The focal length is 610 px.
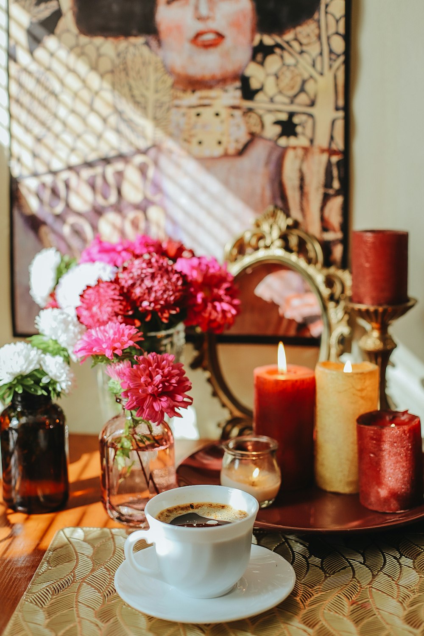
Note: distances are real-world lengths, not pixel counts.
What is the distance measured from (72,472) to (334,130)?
0.66 meters

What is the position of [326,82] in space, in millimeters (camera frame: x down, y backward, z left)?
(-364, -947, -177)

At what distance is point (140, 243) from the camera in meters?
0.85

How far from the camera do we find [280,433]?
2.50 ft

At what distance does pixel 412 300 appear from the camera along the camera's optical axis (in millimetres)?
896

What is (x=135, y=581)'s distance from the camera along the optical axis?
0.56 metres

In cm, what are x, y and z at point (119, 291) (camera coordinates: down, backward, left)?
(-3, -72, 11)

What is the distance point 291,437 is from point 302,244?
1.16ft

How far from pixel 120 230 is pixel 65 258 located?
0.35 ft

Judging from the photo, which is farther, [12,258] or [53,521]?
[12,258]

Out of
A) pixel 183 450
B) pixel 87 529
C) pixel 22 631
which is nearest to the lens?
pixel 22 631

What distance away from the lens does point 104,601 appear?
1.87 ft

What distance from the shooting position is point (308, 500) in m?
0.74

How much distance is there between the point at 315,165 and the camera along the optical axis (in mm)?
963

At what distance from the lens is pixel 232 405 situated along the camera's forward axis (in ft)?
3.35

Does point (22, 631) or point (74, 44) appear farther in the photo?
point (74, 44)

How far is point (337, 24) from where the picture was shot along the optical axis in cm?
93

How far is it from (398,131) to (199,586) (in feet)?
2.42

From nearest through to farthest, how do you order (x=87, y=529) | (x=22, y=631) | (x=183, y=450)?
(x=22, y=631) → (x=87, y=529) → (x=183, y=450)

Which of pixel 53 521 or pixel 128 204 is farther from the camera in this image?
pixel 128 204

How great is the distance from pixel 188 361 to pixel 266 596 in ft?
1.79

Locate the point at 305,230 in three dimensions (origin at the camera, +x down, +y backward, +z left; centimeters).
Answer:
(-14, -98, -15)

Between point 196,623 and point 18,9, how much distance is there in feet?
3.21
